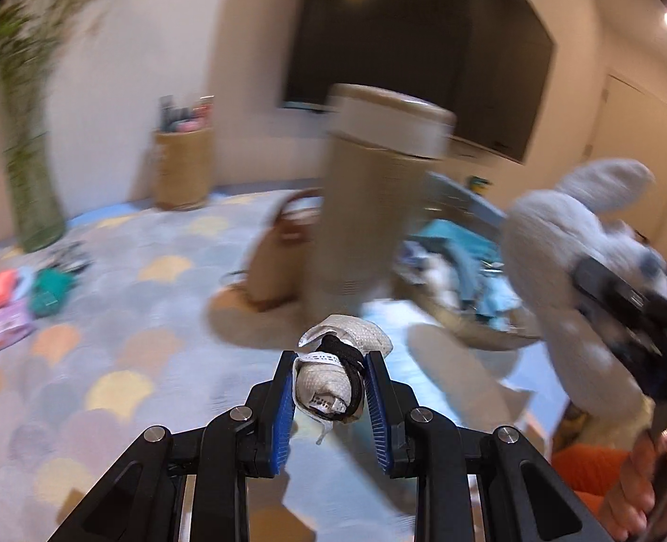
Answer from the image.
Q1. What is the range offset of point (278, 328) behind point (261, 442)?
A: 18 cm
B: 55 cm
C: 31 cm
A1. A

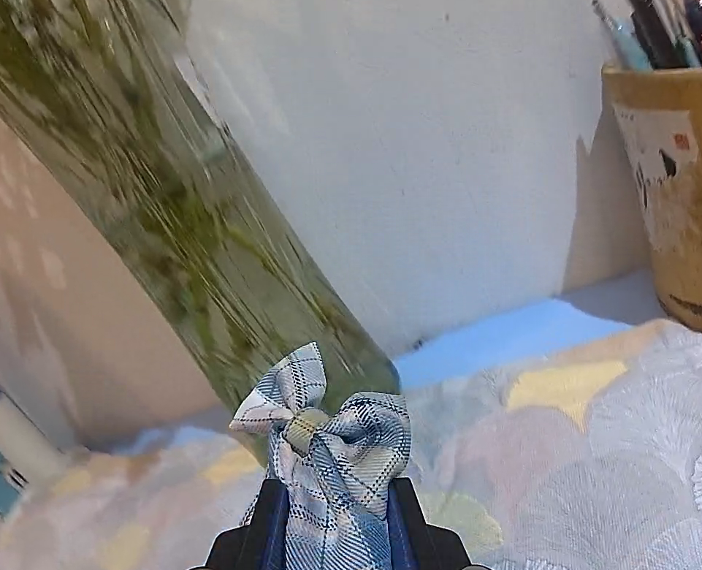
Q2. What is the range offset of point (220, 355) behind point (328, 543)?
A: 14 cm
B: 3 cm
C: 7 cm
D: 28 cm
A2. A

